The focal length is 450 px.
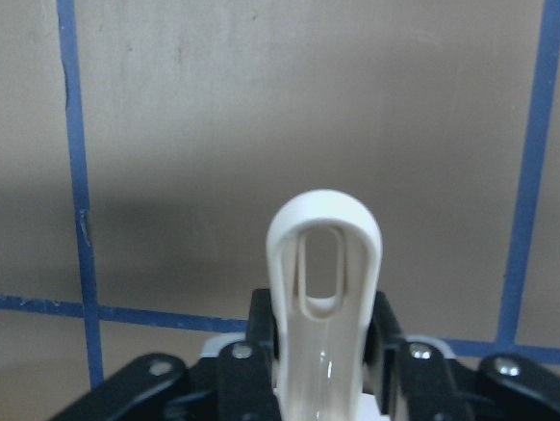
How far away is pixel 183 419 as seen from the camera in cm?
10.2

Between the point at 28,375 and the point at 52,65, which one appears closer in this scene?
the point at 52,65

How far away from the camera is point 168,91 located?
0.246 metres

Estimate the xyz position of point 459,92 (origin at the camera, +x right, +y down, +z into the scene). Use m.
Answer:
(0.089, -0.059, 0.220)

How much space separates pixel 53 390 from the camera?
295 millimetres

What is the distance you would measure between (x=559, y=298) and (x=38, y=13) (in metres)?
0.322

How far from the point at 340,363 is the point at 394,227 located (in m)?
0.108

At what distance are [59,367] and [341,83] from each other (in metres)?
0.251

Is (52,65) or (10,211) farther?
(10,211)

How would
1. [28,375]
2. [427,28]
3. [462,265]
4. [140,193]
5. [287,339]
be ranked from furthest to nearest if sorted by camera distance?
[28,375]
[140,193]
[462,265]
[427,28]
[287,339]

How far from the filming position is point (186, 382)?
0.101 m

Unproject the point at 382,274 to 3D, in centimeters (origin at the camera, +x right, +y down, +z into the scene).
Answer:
(5.7, 3.5, 24.7)

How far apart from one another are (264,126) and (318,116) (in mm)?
30

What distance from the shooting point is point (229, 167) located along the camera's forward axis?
0.250 metres

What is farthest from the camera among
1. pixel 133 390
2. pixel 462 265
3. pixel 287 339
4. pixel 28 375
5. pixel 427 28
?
pixel 28 375

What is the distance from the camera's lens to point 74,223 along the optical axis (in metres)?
0.272

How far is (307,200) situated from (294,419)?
86mm

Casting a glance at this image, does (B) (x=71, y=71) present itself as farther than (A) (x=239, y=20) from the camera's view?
Yes

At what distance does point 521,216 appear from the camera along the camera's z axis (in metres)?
0.227

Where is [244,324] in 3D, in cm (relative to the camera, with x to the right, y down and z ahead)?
(-2.1, 6.8, 26.6)

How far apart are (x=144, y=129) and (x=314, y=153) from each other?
0.097 meters

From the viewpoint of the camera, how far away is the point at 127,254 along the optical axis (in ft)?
0.888

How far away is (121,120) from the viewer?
0.833 feet
